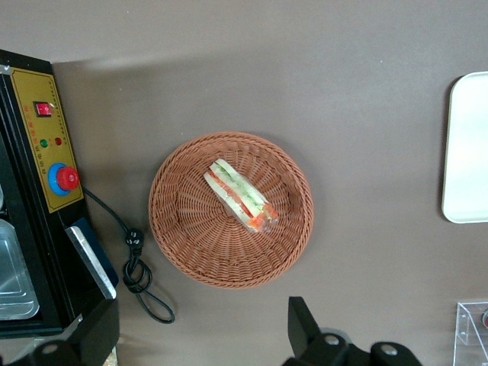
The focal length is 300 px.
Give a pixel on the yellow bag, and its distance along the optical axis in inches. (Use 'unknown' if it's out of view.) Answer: unknown
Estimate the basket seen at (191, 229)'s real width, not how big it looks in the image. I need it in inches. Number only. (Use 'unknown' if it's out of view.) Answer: 11.5
